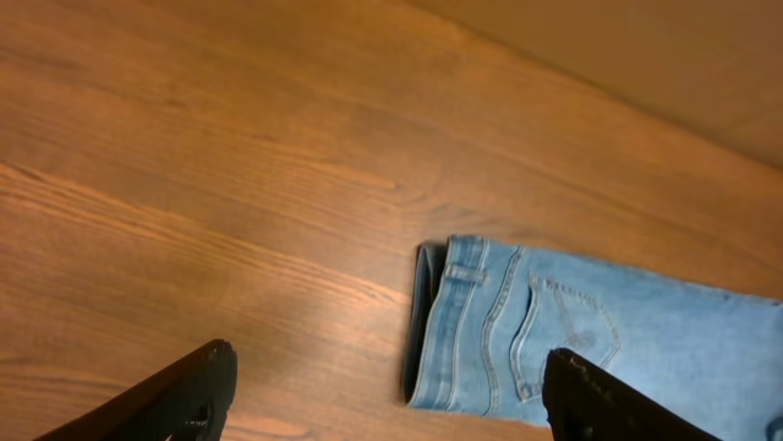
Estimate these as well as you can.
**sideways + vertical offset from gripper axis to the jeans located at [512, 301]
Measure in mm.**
138 mm to the right and 215 mm down

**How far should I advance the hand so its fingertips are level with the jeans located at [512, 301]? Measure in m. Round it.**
0.30 m

